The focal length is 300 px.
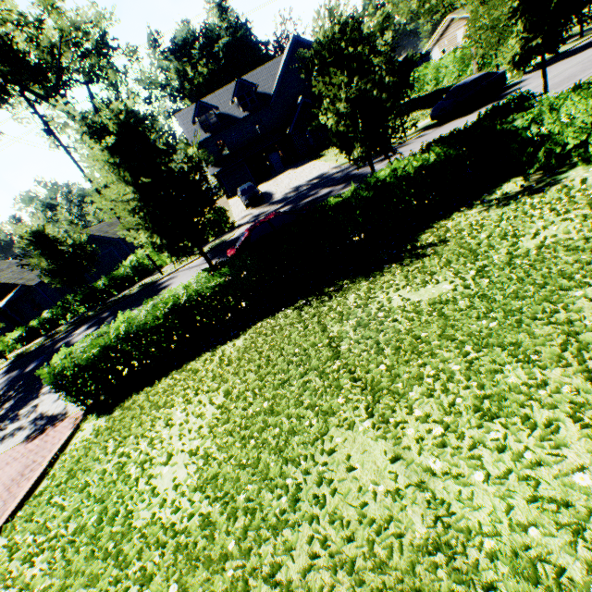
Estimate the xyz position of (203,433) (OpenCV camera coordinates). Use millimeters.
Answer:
(-1551, 2291, 4938)

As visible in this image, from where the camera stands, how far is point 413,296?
5414mm

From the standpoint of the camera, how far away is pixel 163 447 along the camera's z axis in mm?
5152

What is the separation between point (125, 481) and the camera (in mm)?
4762

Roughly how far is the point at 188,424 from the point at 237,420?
1385 millimetres

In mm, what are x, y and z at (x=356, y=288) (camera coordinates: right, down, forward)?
(1418, -184, 6930)

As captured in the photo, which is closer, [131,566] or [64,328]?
[131,566]

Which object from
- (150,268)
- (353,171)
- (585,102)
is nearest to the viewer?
(585,102)

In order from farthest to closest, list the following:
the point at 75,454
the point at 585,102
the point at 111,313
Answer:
the point at 111,313 → the point at 75,454 → the point at 585,102

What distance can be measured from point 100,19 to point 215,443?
23.7 metres

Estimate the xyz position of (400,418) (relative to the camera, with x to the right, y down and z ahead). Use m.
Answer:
(1.16, 1.36, 3.29)

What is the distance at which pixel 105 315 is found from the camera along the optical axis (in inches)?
755

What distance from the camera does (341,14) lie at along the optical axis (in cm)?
940

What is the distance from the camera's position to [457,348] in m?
3.80

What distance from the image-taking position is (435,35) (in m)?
42.5

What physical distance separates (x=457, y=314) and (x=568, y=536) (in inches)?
115

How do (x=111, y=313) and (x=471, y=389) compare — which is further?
(x=111, y=313)

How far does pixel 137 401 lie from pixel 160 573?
509 cm

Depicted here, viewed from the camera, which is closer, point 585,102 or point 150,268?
point 585,102

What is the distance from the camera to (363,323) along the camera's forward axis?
5.34m

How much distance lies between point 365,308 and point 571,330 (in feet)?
10.1

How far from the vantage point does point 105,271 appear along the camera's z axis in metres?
32.2

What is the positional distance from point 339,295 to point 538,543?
214 inches
